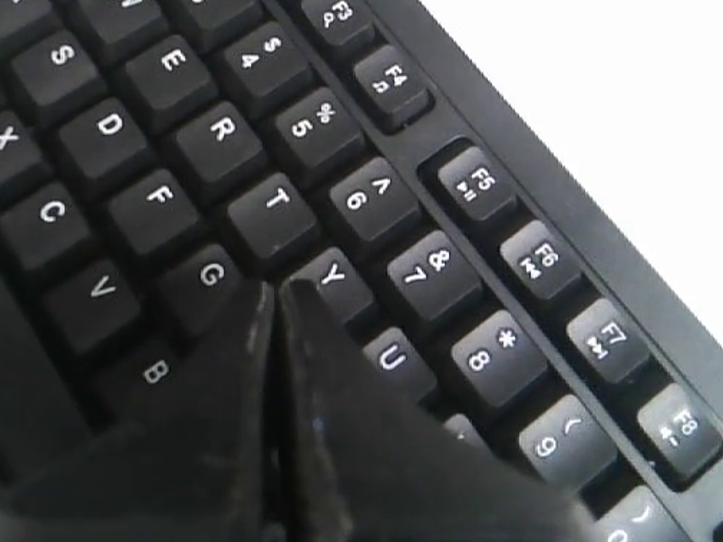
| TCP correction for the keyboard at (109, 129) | left by 33 millimeters, up by 31 millimeters |
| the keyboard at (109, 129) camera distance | 144 millimeters |
